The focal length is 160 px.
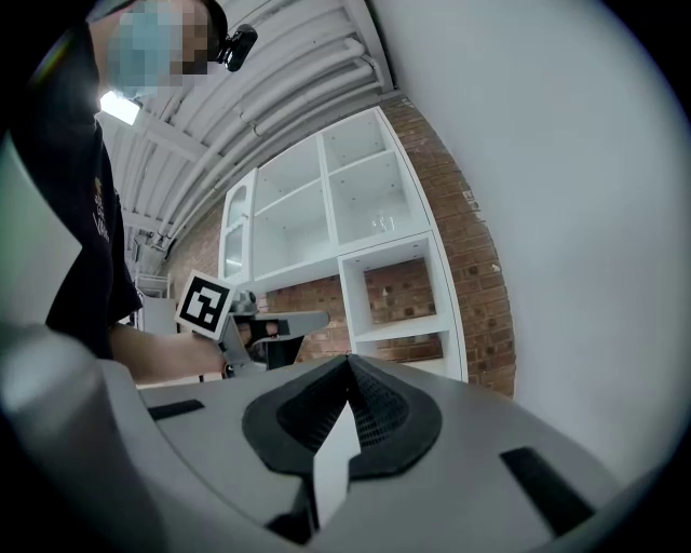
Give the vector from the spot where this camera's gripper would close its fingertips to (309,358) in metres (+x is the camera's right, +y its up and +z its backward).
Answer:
(-0.207, -0.413, -0.743)

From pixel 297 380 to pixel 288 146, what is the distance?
69.80 inches

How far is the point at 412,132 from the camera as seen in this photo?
2.564ft

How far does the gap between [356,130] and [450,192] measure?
0.55 metres

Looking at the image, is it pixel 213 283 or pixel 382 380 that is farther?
pixel 213 283

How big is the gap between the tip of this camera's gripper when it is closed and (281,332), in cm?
10.9

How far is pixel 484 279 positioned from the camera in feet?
1.90

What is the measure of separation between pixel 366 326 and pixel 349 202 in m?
0.56

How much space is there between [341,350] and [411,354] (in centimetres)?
34.2

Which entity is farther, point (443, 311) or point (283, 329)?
point (443, 311)

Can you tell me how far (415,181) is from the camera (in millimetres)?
437

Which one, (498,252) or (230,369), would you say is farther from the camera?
(498,252)

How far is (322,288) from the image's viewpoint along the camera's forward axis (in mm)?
869

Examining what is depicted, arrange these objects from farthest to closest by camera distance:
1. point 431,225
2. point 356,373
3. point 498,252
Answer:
point 498,252 > point 431,225 > point 356,373

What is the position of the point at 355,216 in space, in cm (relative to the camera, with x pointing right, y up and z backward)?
(4.1, 28.8, -76.9)

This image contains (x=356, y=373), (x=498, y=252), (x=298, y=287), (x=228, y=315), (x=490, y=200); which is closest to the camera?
(x=356, y=373)

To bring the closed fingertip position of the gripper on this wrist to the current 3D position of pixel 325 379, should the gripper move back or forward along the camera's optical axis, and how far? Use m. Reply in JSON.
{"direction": "back", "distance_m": 0.025}

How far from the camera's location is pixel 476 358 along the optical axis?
0.55 metres

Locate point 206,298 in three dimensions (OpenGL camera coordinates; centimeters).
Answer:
(-15.5, -2.6, -14.7)

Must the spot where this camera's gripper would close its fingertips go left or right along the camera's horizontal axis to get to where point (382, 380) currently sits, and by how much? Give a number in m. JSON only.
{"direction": "right", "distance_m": 0.025}

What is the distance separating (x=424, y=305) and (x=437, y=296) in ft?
0.67

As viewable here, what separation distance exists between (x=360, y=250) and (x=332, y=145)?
641 mm

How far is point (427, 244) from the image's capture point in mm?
451

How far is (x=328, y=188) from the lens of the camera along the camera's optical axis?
1.810 ft

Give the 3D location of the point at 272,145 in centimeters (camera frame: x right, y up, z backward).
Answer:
(-71.4, 124.6, -123.6)

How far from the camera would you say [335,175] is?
1.842 feet

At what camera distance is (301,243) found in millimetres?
870
